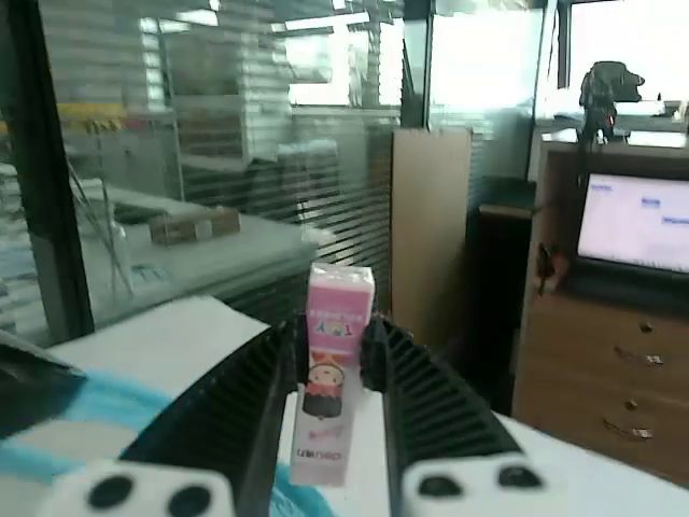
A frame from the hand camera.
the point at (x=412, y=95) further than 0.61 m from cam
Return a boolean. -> True
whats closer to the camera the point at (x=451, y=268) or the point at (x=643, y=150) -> The point at (x=643, y=150)
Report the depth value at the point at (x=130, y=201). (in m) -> 0.71 m
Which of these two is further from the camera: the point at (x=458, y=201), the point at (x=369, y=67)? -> The point at (x=458, y=201)
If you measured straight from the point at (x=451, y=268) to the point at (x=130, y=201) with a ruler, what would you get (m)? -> 1.01 m
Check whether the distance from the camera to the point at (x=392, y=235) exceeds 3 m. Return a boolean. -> False
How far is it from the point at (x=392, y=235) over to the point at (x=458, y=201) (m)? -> 0.36 m
